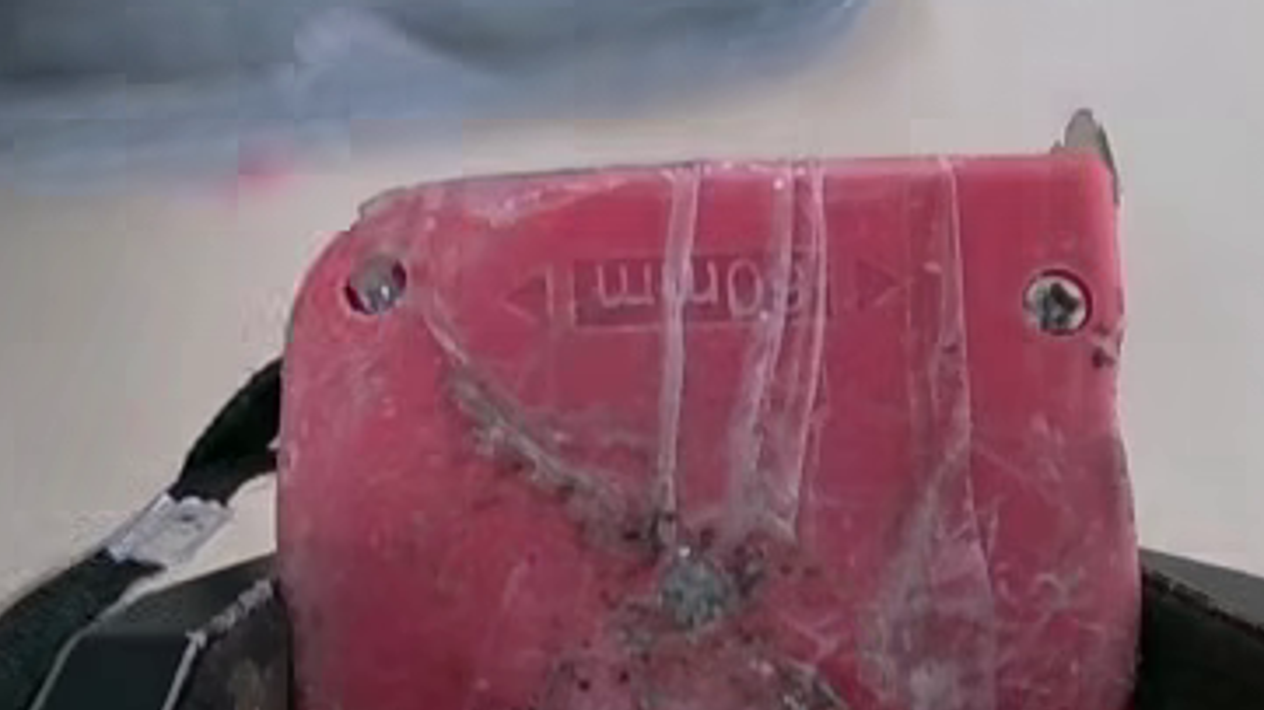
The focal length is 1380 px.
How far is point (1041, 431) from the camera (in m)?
0.088
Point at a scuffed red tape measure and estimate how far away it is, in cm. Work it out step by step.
Position in the image: (709, 526)
Opposite edges: (293, 603), (1137, 579)
Size in pixels = sqrt((1137 - 293)**2 + (603 - 579)**2) = 844 px
Physical size ~ 5.5 cm
Distance from the camera = focal length * physical size / size in pixels = 1380 * 5.5 / 844 = 9.0 cm
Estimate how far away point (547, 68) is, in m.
0.164
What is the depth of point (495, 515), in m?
0.088
